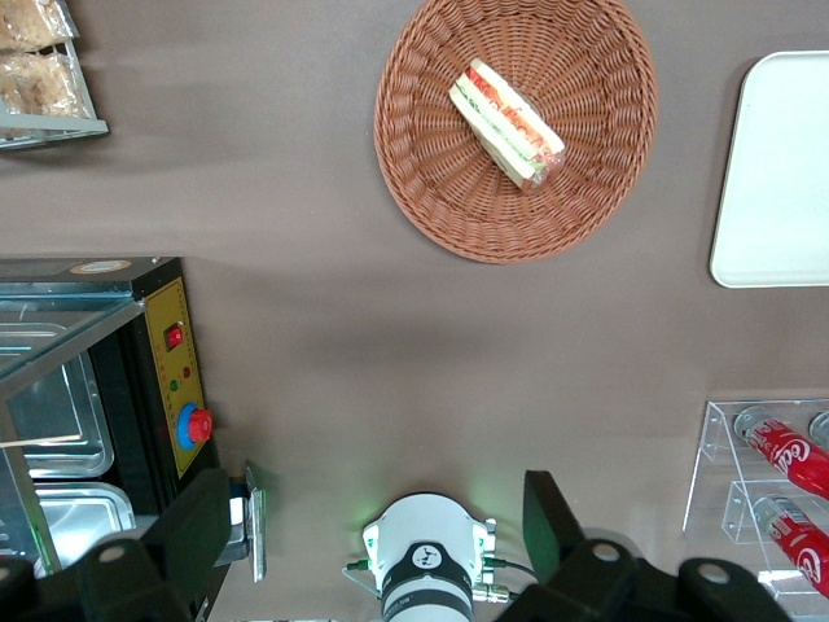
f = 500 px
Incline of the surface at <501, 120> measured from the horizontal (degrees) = 44
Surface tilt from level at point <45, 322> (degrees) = 73
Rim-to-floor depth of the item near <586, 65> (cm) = 4
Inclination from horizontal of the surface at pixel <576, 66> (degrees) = 8
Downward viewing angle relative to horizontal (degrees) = 71
